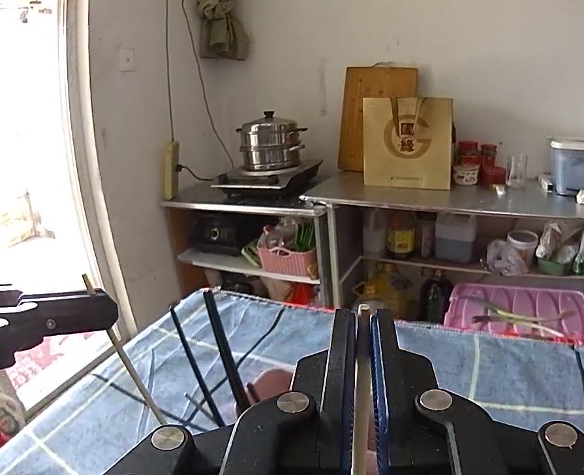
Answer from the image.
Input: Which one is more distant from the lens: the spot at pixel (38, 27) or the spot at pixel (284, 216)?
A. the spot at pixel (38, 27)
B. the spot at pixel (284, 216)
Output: A.
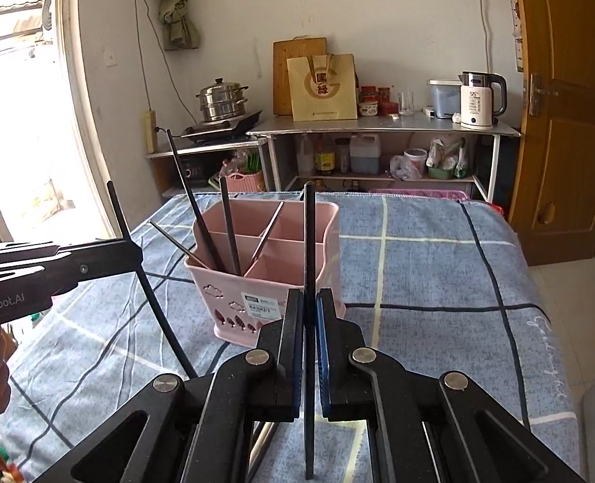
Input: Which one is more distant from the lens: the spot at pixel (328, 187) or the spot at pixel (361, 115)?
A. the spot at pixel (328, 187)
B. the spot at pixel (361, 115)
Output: A.
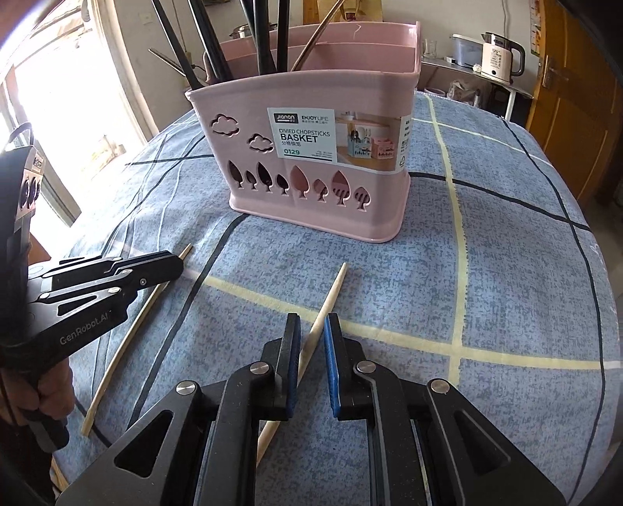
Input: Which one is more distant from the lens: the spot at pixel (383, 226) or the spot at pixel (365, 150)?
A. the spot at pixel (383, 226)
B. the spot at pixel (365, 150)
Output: A.
